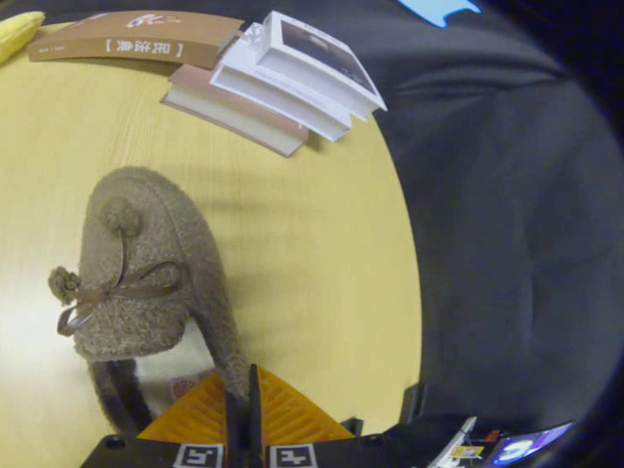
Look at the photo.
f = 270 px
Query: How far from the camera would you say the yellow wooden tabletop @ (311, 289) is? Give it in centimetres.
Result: approx. 27.1 cm
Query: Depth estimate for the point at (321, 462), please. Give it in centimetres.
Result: approx. 4.9 cm
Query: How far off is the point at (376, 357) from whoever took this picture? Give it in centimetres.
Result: approx. 30.4 cm
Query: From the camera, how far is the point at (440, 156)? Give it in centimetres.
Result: approx. 80.2 cm
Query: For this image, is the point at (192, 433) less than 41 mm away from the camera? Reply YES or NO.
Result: NO
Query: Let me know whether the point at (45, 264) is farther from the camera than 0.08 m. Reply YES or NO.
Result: YES
